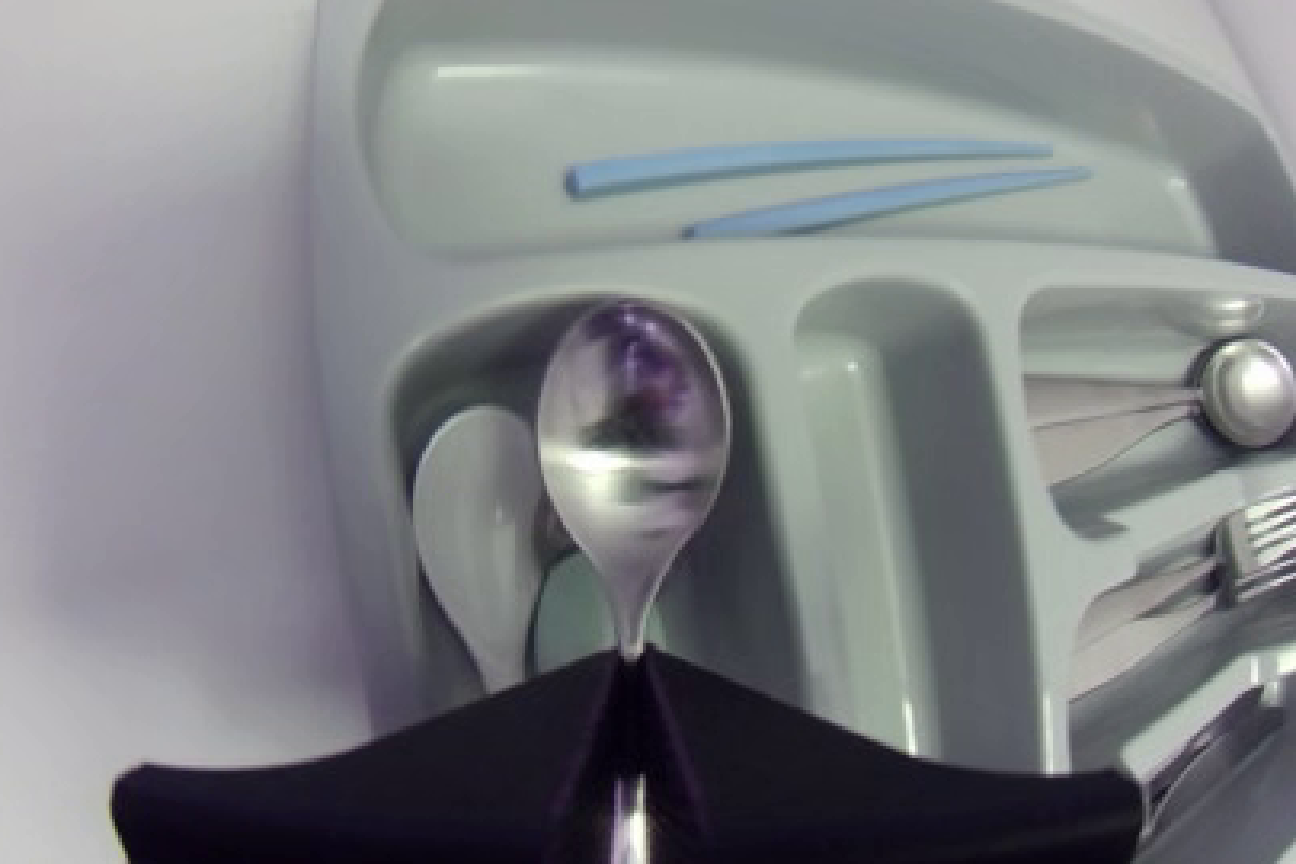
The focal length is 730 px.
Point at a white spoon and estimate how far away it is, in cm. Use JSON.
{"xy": [472, 529], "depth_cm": 12.3}
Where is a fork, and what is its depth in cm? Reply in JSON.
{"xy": [1262, 536], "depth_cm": 20.3}
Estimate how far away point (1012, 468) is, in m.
0.125
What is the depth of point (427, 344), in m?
0.106
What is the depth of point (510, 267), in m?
0.109
